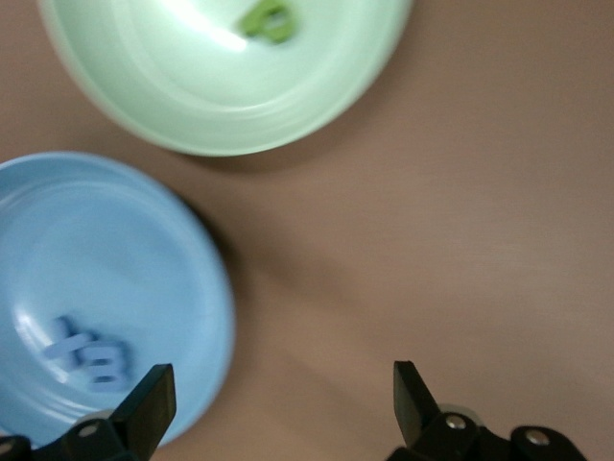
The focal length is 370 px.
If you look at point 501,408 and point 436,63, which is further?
point 501,408

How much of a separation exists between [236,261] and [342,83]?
0.412 feet

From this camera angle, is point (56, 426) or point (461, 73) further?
point (56, 426)

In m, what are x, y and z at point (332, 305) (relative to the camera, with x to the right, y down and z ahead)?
(0.015, 0.048, 0.239)

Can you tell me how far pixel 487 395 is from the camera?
242 millimetres

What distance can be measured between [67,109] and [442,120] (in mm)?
231

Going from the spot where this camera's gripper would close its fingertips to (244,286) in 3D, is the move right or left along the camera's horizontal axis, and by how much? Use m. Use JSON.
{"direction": "left", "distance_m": 0.031}

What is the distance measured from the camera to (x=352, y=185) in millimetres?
227

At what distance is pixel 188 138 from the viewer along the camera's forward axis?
0.20m

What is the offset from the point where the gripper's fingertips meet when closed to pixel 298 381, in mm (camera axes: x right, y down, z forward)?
(4, 41, 85)

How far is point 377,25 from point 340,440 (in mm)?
263

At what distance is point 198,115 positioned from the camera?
0.21 metres

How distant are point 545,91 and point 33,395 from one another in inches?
14.36

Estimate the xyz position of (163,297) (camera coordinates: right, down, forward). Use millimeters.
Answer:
(-93, 42, 236)

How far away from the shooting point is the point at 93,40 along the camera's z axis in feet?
0.70

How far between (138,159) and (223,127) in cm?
6.5

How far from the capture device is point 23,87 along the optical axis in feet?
0.76

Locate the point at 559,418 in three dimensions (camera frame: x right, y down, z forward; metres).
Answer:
(0.164, 0.122, 0.241)

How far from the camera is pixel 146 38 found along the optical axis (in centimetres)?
21.3

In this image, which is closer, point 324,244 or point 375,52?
point 375,52

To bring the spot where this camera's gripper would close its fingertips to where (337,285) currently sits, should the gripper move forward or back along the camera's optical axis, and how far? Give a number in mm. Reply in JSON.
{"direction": "forward", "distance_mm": 73}

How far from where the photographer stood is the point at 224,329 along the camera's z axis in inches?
9.12

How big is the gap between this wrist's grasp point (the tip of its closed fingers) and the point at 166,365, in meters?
0.05

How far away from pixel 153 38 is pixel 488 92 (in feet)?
0.65

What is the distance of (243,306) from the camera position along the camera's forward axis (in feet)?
0.79
